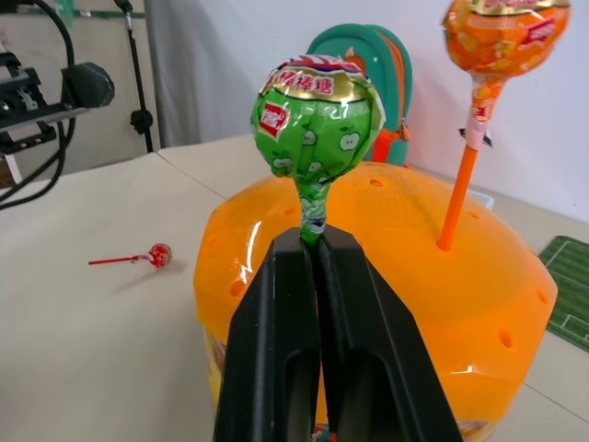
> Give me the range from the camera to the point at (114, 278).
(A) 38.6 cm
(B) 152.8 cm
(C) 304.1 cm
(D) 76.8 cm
A
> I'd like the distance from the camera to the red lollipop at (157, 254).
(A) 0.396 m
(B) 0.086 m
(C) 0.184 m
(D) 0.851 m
A
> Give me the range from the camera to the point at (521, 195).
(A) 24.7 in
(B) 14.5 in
A
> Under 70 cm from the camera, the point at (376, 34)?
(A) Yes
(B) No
A
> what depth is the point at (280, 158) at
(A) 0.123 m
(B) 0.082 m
B
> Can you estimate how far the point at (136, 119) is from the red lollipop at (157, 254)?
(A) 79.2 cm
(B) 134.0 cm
A
